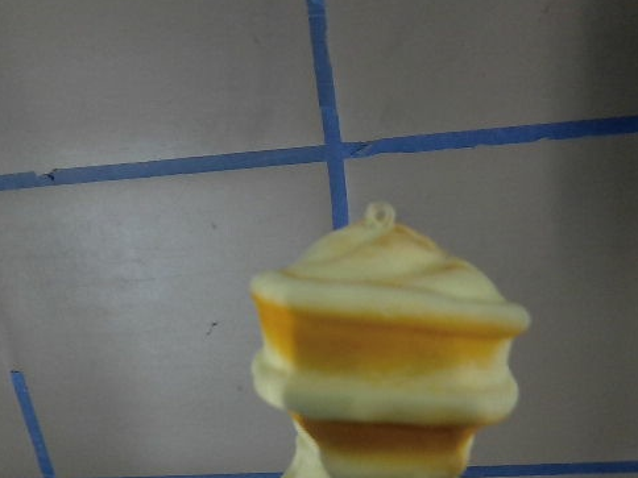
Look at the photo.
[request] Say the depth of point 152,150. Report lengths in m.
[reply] I'd say 0.381 m.
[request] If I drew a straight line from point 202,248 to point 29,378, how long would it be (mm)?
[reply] My estimate is 171 mm.
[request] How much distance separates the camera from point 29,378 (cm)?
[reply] That's 44.6 cm.
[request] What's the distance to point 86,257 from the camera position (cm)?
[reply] 40.9 cm or so.
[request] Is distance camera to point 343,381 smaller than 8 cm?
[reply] No
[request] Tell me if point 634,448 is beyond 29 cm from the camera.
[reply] Yes
